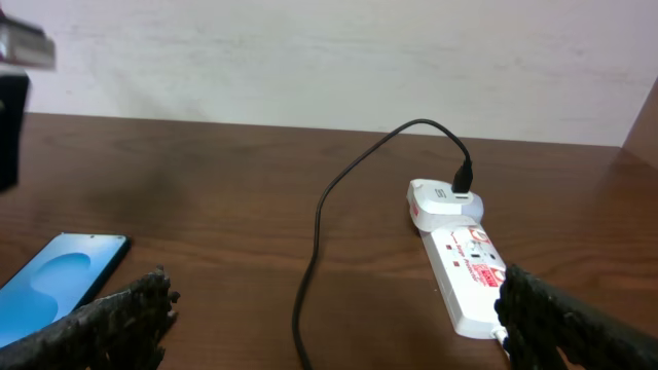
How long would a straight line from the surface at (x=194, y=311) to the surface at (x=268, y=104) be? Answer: 400 millimetres
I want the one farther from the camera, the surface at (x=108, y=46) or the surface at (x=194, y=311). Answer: the surface at (x=108, y=46)
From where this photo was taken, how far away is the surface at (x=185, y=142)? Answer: 559 millimetres
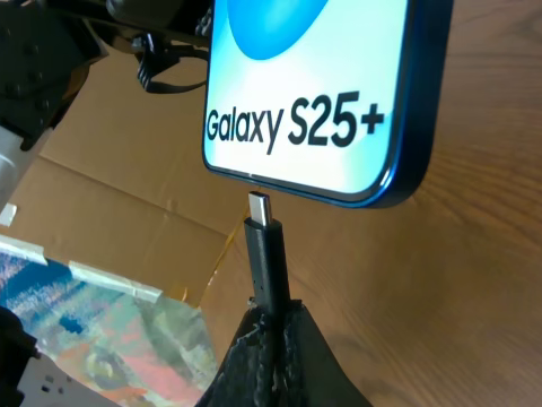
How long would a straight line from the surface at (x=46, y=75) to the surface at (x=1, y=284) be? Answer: 860 millimetres
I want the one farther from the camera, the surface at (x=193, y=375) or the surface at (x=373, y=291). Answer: the surface at (x=193, y=375)
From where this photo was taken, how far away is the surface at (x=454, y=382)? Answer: 341 millimetres
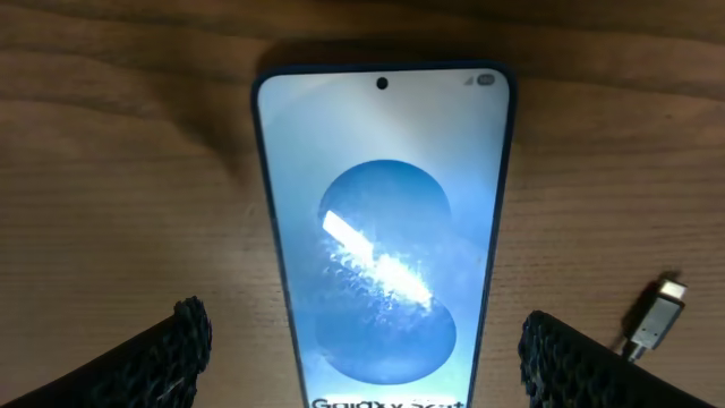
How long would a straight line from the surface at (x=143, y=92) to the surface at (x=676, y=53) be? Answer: 160 millimetres
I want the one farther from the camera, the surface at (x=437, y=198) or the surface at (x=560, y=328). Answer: the surface at (x=437, y=198)
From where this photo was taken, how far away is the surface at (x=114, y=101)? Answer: 114 millimetres
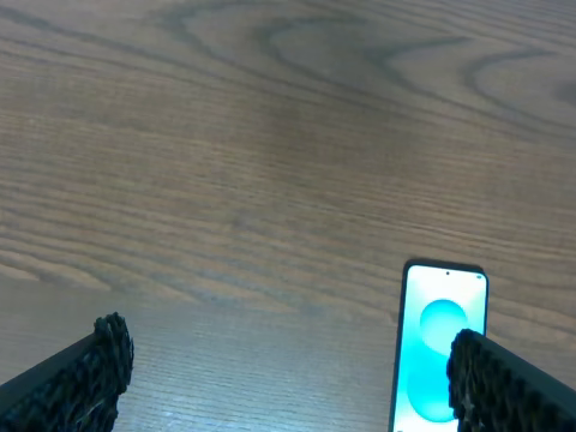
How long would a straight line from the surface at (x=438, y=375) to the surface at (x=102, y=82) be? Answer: 398 millimetres
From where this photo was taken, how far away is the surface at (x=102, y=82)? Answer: 358 millimetres
